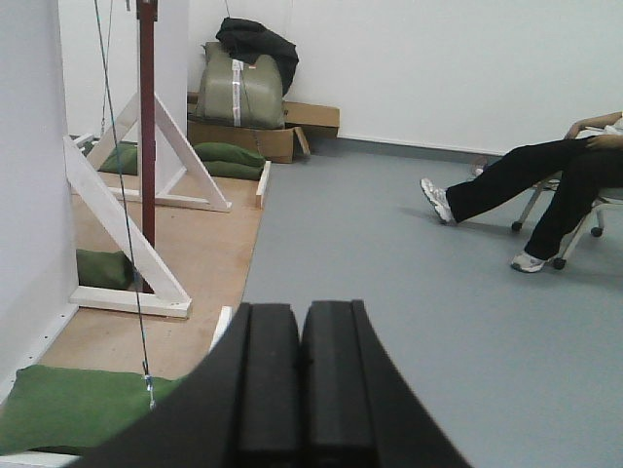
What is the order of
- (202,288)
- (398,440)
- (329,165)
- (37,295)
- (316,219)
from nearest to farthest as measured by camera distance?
(398,440), (37,295), (202,288), (316,219), (329,165)

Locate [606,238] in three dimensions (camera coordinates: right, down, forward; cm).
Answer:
(173.1, 13.9, 276.6)

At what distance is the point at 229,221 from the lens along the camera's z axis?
2363mm

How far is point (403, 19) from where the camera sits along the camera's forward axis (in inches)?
139.84

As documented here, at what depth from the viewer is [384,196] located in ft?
9.887

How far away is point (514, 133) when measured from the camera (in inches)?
153.13

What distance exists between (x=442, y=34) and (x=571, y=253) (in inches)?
74.61

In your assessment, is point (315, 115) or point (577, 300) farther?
point (315, 115)

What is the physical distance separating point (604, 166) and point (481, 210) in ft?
2.052

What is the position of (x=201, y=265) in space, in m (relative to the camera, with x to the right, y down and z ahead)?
(-0.403, 0.209, 1.942)

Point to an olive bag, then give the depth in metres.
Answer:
(241, 90), 3.264 metres

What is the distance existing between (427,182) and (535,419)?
156.9 centimetres

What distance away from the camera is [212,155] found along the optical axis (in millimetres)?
2945

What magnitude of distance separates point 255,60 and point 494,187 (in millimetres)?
1856

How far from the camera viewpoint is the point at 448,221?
8.784ft

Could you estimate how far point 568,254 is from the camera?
2306mm

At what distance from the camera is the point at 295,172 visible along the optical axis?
326.2cm
